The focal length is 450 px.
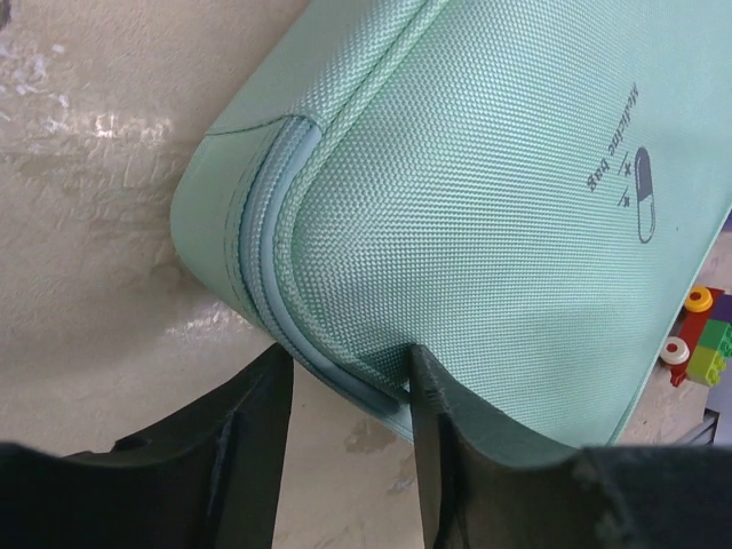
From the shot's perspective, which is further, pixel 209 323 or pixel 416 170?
pixel 209 323

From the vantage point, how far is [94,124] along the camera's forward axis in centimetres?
15.4

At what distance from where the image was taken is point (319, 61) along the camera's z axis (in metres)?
0.116

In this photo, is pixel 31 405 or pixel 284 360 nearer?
pixel 284 360

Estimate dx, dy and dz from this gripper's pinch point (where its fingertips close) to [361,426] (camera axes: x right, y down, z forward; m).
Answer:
(0.002, 0.060, 0.105)

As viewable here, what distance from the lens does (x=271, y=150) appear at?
0.108 meters

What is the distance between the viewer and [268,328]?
0.119 metres

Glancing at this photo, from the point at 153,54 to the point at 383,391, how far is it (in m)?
0.144

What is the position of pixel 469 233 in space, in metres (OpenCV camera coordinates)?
(0.030, -0.014, 0.141)

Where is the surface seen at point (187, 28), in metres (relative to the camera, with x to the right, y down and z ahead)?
(-0.070, -0.093, 0.164)

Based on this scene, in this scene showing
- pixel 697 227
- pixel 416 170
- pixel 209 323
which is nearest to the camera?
pixel 416 170

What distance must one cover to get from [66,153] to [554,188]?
0.171m

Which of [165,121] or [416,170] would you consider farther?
[165,121]

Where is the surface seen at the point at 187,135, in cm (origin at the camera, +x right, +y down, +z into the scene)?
(-7.2, -5.5, 17.2)

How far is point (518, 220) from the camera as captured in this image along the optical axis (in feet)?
0.500

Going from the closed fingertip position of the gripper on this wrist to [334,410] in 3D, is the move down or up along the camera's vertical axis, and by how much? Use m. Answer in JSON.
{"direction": "down", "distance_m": 0.047}

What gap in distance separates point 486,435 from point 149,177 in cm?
15.3

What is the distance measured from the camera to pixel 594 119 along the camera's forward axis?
166 millimetres

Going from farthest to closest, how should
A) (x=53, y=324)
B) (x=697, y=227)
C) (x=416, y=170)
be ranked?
(x=697, y=227) → (x=53, y=324) → (x=416, y=170)

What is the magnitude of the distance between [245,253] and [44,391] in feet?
0.373

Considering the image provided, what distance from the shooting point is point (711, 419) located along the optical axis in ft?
2.110

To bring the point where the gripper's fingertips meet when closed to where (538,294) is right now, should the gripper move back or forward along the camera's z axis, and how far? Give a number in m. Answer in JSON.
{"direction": "forward", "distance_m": 0.019}

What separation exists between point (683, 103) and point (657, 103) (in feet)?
0.086

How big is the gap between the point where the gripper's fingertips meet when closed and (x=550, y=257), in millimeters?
83

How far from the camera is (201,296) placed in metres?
0.187

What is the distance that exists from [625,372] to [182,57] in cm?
24.2

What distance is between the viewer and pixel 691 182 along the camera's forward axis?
22.5 cm
